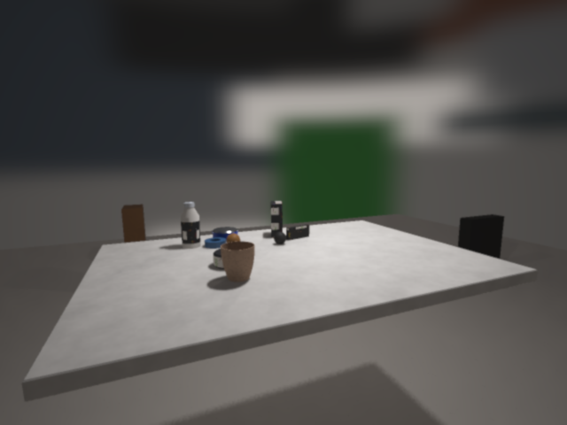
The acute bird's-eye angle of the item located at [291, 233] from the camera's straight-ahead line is 54 deg.
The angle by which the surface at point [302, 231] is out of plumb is 1 deg.
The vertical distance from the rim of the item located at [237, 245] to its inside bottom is 0.070 m.
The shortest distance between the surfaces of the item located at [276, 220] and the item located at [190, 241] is 0.233 m.
